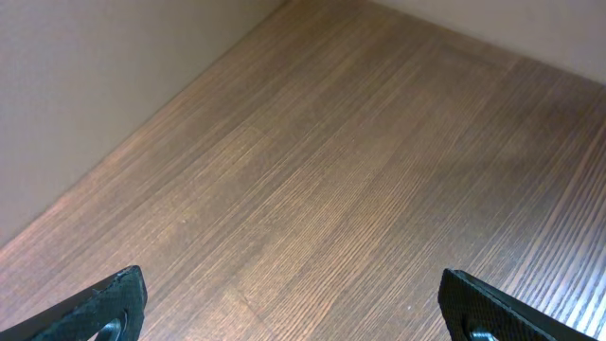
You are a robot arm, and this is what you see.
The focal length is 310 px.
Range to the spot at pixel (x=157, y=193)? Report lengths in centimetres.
around 41.9 cm
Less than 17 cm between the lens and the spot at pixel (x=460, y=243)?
no
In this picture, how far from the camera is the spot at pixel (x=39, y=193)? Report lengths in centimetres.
around 41.6 cm
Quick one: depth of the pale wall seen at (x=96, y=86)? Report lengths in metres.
around 0.399 m
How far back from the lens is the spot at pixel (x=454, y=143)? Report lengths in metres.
around 0.387 m
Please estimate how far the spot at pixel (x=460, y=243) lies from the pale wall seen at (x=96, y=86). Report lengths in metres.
around 0.484 m
